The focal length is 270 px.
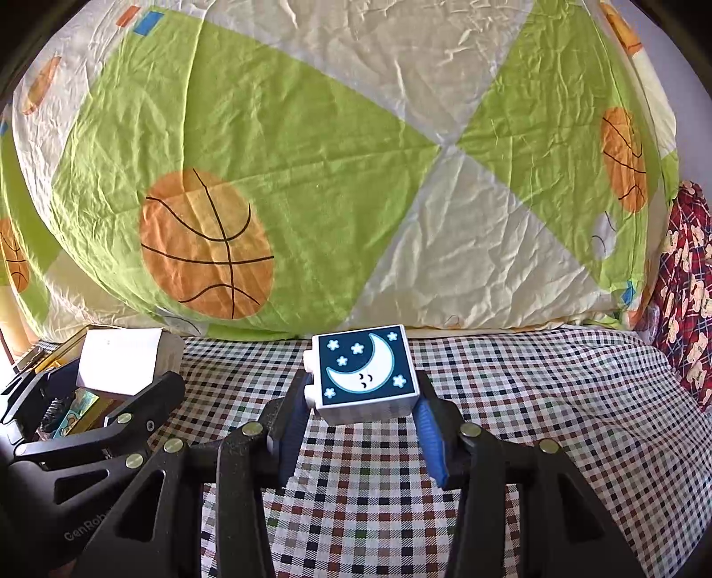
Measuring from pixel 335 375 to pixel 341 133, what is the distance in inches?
7.83

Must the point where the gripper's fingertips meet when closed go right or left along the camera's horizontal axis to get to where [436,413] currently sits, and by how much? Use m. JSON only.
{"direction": "right", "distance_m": 0.025}

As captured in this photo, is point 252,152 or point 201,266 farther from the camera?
point 201,266

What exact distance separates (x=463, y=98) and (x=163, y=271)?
34.0cm

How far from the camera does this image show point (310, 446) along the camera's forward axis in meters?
0.18

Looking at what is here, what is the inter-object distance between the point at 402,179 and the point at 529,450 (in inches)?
8.62

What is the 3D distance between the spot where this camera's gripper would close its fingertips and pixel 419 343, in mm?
182

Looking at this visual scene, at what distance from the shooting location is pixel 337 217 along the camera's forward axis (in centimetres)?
22.8

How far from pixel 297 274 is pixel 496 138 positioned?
0.23m

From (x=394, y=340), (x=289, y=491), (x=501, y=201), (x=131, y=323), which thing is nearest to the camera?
(x=394, y=340)

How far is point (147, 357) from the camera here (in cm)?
10.8

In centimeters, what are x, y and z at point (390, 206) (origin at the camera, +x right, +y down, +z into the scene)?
(2.7, -8.7, 22.8)

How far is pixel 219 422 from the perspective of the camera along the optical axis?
0.20 meters

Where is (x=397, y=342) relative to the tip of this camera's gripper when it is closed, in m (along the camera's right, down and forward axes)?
(0.014, -0.022, -0.024)

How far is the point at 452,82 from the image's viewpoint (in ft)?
0.59

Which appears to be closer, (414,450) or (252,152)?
(414,450)

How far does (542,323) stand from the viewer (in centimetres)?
29.6

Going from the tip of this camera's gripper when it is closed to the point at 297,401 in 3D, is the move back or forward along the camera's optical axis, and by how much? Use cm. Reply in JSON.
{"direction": "back", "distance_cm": 3.5}

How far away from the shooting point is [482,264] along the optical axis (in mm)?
256

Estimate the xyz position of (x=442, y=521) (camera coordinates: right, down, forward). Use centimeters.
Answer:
(5.1, 13.1, 12.2)

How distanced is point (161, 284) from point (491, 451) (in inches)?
12.10

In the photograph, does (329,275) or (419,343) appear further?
(419,343)

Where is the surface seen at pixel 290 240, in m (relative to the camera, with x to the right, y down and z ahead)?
(-0.061, -0.058, 0.233)

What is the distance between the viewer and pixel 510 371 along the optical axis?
23.9cm

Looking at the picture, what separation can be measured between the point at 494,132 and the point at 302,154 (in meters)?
0.18

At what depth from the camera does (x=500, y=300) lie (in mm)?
274

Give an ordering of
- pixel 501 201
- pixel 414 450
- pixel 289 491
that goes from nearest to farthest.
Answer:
pixel 289 491 < pixel 414 450 < pixel 501 201
